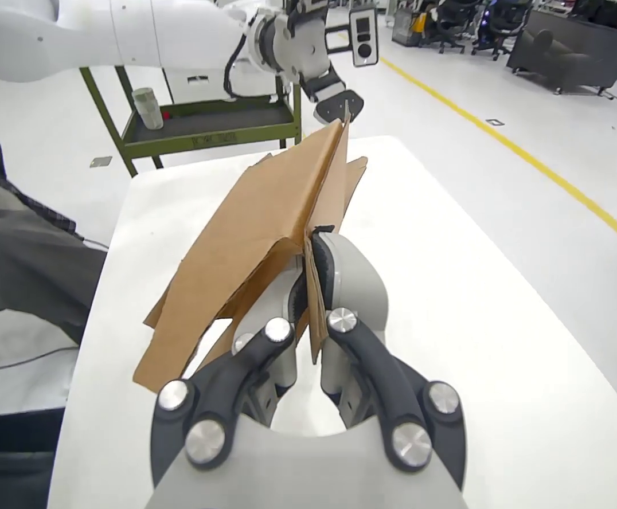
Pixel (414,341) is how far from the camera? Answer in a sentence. Pixel (414,341) has a depth from the camera of 32.5 cm.
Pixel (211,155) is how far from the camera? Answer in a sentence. Pixel (211,155) has a depth from the camera of 147.0 cm.
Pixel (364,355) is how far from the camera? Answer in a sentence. Pixel (364,355) has a depth from the camera of 7.3 cm.
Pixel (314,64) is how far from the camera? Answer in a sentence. Pixel (314,64) has a depth from the camera of 32.0 cm.
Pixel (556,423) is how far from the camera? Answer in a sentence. Pixel (556,423) has a depth from the camera of 25.9 cm.
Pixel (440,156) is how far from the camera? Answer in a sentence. Pixel (440,156) has a depth from the camera of 172.7 cm.
